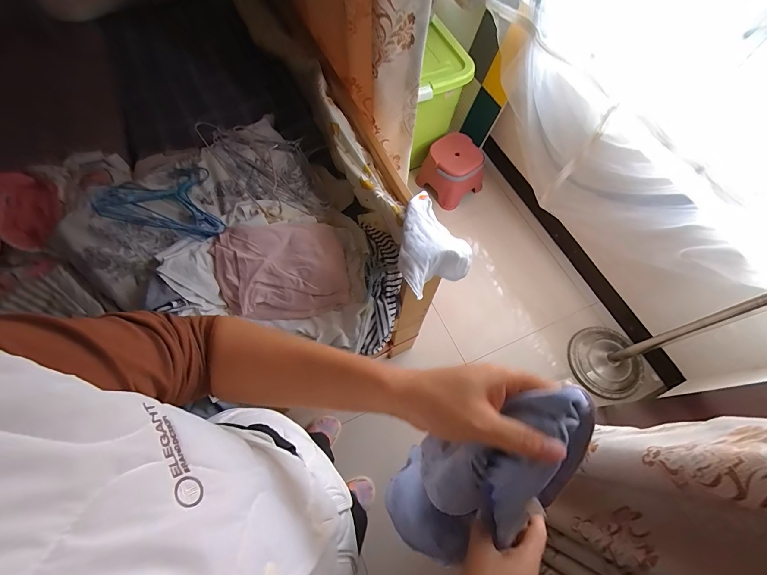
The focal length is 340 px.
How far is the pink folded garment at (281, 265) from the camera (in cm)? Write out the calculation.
Edge pixels: (214, 272), (348, 272)
Physical span ≈ 32.4 cm
Apparent span = 348 - 214 = 134 px
Depth = focal length * physical span / apparent span = 340 * 32.4 / 134 = 82.2 cm
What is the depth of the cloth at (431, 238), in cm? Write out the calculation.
Edge pixels: (410, 199), (461, 279)
Physical span ≈ 19.1 cm
Apparent span = sqrt((461 - 410)^2 + (279 - 199)^2) = 95 px
Depth = focal length * physical span / apparent span = 340 * 19.1 / 95 = 68.4 cm
